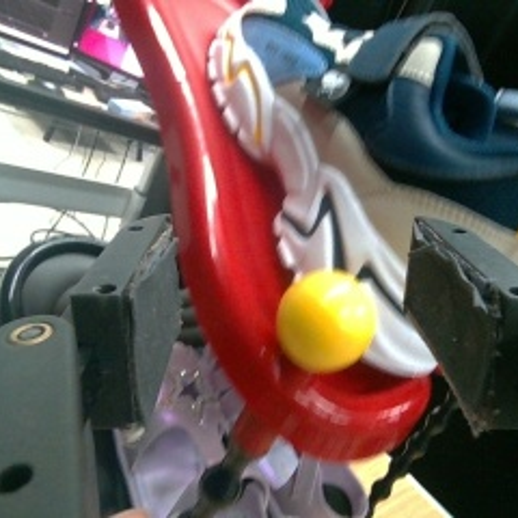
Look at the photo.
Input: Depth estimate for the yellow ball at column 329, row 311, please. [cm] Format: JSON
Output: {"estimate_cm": 14.1}
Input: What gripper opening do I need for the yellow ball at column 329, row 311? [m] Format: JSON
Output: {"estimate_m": 0.031}
